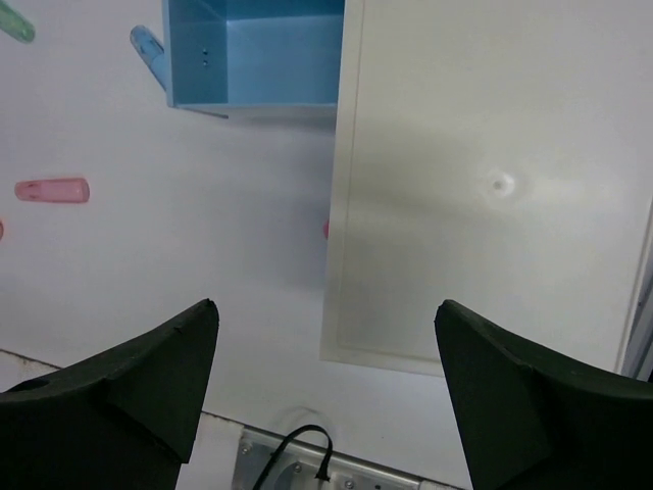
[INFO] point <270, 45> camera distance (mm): 293
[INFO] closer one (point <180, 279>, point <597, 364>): point <597, 364>
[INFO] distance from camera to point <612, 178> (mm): 204
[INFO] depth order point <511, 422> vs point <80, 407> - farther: point <511, 422>
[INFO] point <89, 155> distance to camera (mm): 423
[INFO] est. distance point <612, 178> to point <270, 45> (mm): 238
